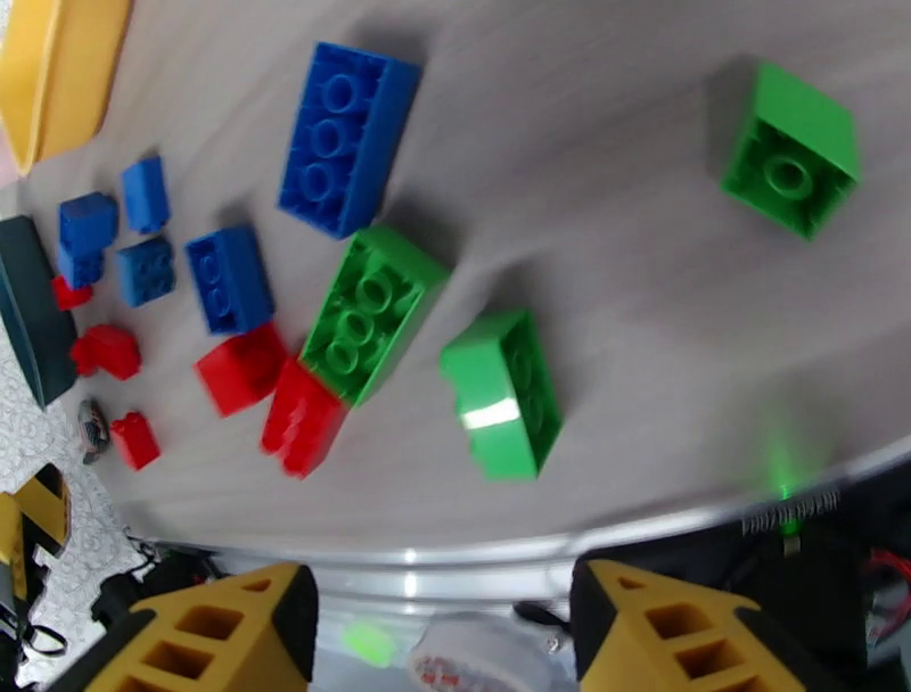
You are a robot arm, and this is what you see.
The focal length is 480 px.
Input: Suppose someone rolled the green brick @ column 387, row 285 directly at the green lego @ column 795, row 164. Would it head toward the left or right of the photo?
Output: right
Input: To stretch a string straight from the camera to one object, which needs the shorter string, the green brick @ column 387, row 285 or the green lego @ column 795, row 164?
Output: the green lego
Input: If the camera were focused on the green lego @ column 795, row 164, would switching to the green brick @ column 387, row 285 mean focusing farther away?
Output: yes
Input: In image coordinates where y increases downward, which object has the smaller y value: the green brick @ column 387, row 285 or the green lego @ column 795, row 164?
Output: the green lego
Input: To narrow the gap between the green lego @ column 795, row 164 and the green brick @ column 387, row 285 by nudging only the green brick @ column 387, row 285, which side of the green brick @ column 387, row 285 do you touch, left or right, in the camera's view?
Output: left
